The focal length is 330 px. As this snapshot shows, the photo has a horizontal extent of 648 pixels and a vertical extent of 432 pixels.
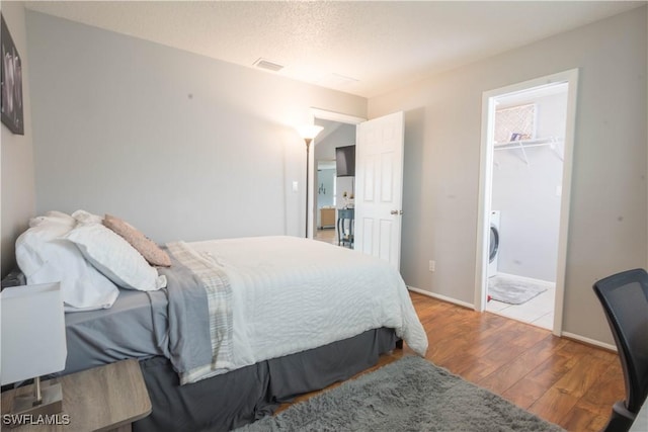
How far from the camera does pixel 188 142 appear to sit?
3.01 m

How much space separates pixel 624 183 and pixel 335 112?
2773mm

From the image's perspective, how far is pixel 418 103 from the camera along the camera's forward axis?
364cm

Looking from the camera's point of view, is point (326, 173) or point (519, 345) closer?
point (519, 345)

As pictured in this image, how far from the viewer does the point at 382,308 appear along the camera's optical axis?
6.92 feet

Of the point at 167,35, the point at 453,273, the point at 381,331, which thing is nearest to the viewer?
the point at 381,331

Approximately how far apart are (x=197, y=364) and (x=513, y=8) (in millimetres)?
2885

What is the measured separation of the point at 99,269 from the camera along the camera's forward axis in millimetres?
1469

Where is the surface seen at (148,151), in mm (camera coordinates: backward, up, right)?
(-2818, 560, -1519)

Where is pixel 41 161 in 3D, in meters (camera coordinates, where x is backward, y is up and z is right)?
(-2.40, 0.40, -2.09)

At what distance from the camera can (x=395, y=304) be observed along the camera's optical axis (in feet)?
7.10

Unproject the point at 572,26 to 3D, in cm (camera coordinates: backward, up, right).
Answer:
(-247, 143, 188)

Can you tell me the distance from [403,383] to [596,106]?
242 cm

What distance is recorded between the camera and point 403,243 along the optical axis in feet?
12.8

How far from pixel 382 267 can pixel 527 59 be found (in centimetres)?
223

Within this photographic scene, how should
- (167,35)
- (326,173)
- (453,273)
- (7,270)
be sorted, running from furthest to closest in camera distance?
1. (326,173)
2. (453,273)
3. (167,35)
4. (7,270)

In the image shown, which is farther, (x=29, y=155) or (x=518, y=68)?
(x=518, y=68)

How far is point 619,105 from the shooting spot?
7.57 feet

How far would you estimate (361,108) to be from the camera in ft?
13.9

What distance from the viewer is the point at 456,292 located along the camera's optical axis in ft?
11.1

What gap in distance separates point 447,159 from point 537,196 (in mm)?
1604

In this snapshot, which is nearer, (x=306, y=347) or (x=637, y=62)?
(x=306, y=347)

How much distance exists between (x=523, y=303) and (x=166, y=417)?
3.41 meters
